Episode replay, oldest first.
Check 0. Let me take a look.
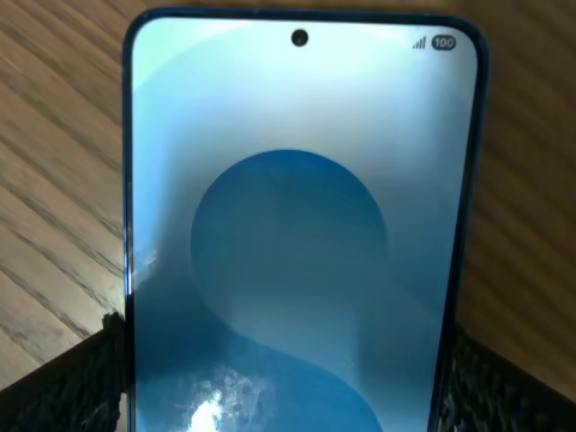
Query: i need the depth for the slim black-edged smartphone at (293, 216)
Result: Looking through the camera, the slim black-edged smartphone at (293, 216) is about 85 millimetres away.
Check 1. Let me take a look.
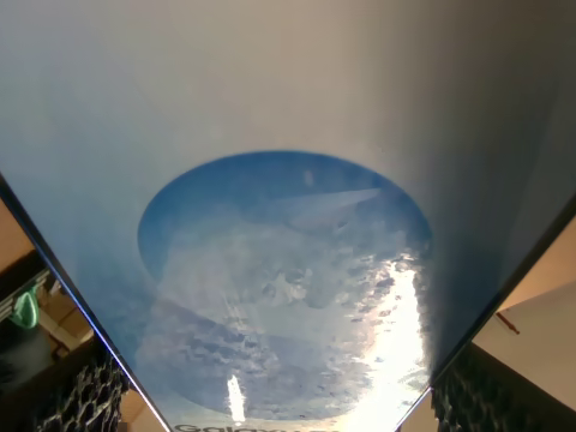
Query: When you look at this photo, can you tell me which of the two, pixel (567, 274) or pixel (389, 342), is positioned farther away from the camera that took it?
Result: Looking at pixel (567, 274) and pixel (389, 342), the one further back is pixel (567, 274).
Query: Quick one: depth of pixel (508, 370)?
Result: From the lens, pixel (508, 370) is about 73 millimetres away.
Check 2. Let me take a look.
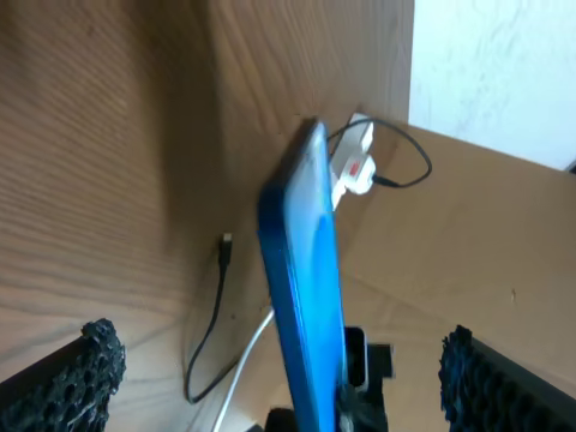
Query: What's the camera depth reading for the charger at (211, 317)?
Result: The charger at (211, 317) lies at roughly 422 millimetres from the camera.
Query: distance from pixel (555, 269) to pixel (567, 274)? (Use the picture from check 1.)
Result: Going straight from pixel (555, 269) to pixel (567, 274) covers 25 millimetres.
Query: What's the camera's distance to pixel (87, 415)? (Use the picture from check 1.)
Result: The picture puts pixel (87, 415) at a depth of 79 millimetres.
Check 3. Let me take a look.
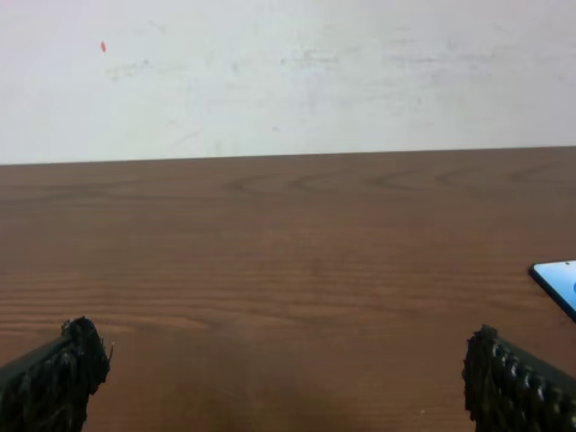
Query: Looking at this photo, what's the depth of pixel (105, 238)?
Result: The distance between the lens and pixel (105, 238) is 420 millimetres.
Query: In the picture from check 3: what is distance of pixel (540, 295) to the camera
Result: From the lens, pixel (540, 295) is about 341 millimetres away.
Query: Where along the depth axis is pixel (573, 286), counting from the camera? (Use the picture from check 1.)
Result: The scene depth at pixel (573, 286) is 3464 millimetres.
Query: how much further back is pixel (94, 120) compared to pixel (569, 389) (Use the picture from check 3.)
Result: Measured from the camera, pixel (94, 120) sits behind pixel (569, 389) by 497 millimetres.
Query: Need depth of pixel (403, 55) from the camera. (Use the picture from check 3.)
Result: In camera coordinates, pixel (403, 55) has a depth of 548 millimetres.
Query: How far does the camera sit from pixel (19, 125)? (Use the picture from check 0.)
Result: Relative to the camera, pixel (19, 125) sits at a depth of 92 millimetres.
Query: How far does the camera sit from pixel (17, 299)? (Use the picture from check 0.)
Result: Measured from the camera, pixel (17, 299) is 99 millimetres away.
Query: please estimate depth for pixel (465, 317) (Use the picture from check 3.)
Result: Measured from the camera, pixel (465, 317) is 322 millimetres away.
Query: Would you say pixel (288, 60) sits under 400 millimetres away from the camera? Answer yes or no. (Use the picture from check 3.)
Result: no
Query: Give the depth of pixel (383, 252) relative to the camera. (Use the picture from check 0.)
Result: From the lens, pixel (383, 252) is about 85 millimetres away.
